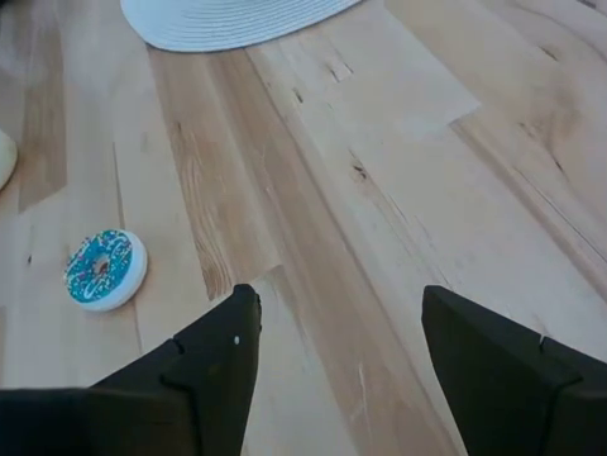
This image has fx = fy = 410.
Checking: how far is the point at (62, 164) from my camera right now (cm)? Roughly is fine.

32 centimetres

Checking: how far is the point at (396, 193) from my camera right now (cm)? Roughly is fine.

21 centimetres

Checking: how far is the point at (373, 170) from my camera right now (cm)? Roughly is fine.

22 centimetres

Checking: how far is the point at (473, 165) from my camera right now (cm)? Roughly is fine.

20 centimetres

Checking: how far is the point at (130, 23) from my camera right now (cm)? Roughly is fine.

39 centimetres

